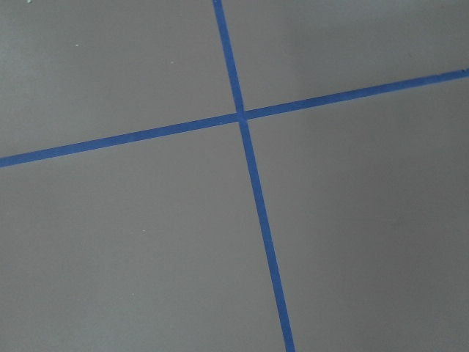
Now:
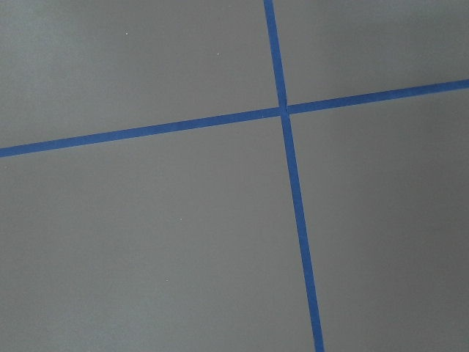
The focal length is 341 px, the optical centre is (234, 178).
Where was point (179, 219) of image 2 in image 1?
[142, 231]
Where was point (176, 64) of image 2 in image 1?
[130, 73]
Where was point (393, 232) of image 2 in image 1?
[355, 229]
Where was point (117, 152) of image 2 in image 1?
[73, 167]
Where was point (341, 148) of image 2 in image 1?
[300, 150]
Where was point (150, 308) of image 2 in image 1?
[117, 325]
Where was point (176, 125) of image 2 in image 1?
[133, 136]
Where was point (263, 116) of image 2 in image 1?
[221, 123]
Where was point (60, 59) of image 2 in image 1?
[8, 73]
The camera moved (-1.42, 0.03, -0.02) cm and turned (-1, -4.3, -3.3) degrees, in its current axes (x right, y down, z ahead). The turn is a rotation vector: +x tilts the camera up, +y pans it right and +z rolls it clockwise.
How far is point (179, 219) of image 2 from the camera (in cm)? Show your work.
Match in image 1: (142, 231)
Lens distortion: small
With the camera's turn undone = (142, 231) rotated by (1, 4.3, 3.3) degrees = (166, 220)
Shift in x = 166 - 179 = -13 px
Pixels from centre = 166 - 234 = -68 px
Depth = (focal length * move right - pixels from centre * move ahead) / shift = (341 * (-1.42) - (-68) * (-0.02)) / (-13) = (-484.22 - 1.36) / (-13) = -485.58 / (-13) = 37.4 cm
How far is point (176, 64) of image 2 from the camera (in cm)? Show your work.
Match in image 1: (130, 73)
Lens distortion: small
With the camera's turn undone = (130, 73) rotated by (1, 4.3, 3.3) degrees = (163, 64)
Shift in x = 163 - 176 = -13 px
Pixels from centre = 163 - 234 = -71 px
Depth = (focal length * move right - pixels from centre * move ahead) / shift = (341 * (-1.42) - (-71) * (-0.02)) / (-13) = (-484.22 - 1.42) / (-13) = -485.64 / (-13) = 37.4 cm
